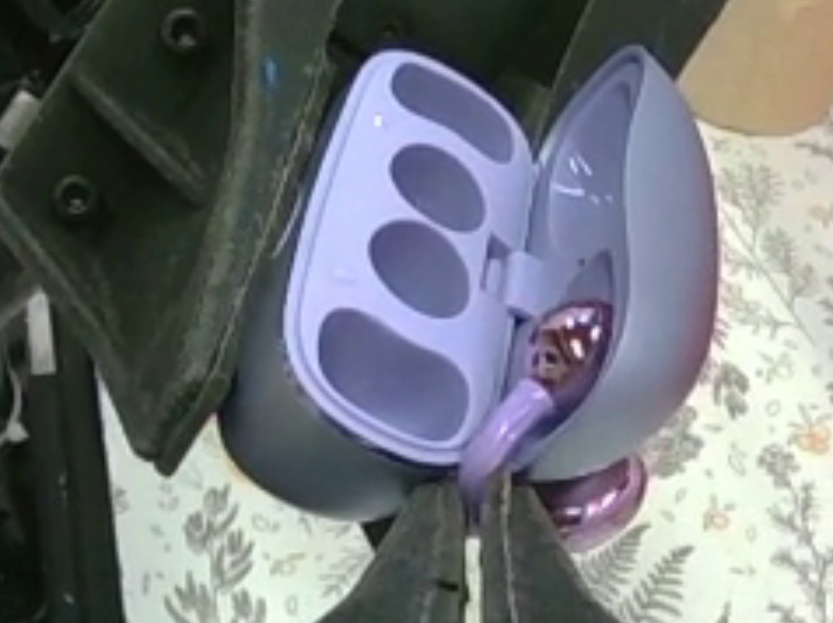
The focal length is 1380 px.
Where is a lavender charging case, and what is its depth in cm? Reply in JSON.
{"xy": [435, 236], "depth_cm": 16.0}
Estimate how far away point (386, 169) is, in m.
0.163
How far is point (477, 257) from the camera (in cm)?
16.2
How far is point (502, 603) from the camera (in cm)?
11.3
